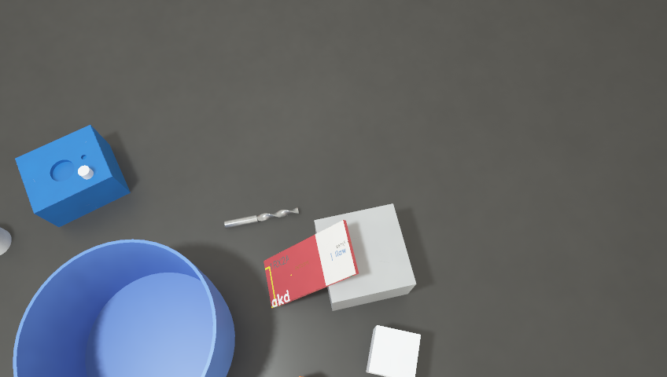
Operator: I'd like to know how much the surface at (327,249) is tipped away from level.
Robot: Approx. 44 degrees
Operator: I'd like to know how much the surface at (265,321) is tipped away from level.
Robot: Approx. 0 degrees
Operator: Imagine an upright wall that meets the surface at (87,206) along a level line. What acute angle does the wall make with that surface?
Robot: Approx. 0 degrees
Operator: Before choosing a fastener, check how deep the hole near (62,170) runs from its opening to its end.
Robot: Approx. 5 mm
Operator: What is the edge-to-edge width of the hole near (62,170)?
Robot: Approx. 26 mm
